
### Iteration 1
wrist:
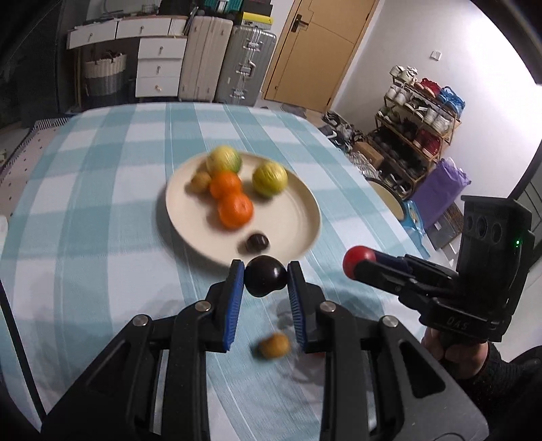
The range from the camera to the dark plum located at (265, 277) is 118 mm.
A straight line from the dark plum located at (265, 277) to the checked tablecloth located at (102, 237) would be 198 mm long.
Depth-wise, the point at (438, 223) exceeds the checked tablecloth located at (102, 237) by 1036 mm.

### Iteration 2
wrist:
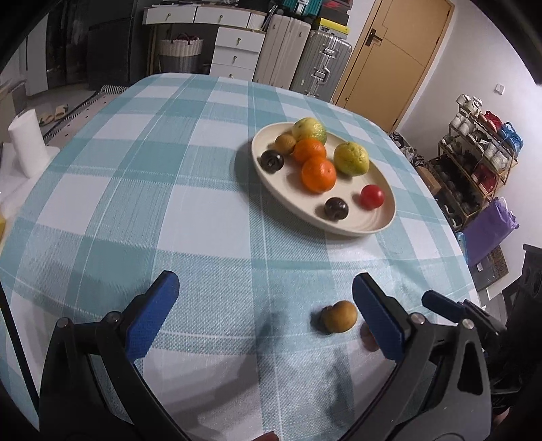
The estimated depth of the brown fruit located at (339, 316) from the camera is 130 mm.

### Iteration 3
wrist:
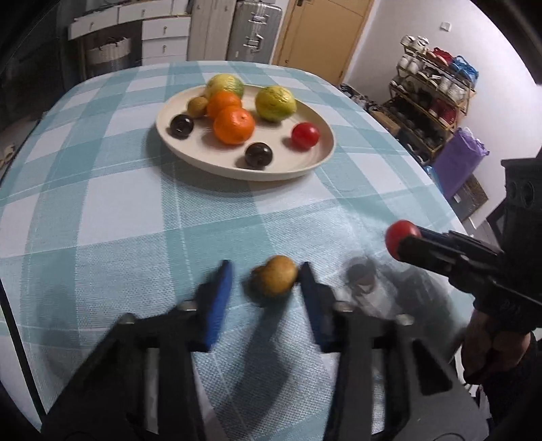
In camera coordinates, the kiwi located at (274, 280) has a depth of 113 mm.
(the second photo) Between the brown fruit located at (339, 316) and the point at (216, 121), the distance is 297 mm.
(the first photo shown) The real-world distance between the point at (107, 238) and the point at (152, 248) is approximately 60 mm.
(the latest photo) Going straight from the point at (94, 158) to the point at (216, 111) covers 145 mm.
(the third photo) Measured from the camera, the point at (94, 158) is 162 mm away.
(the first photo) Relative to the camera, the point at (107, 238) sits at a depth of 185 mm.
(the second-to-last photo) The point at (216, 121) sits 292 mm from the camera.
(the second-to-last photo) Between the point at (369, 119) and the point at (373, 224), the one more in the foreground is the point at (373, 224).
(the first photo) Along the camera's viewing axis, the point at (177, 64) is 1130 mm out.
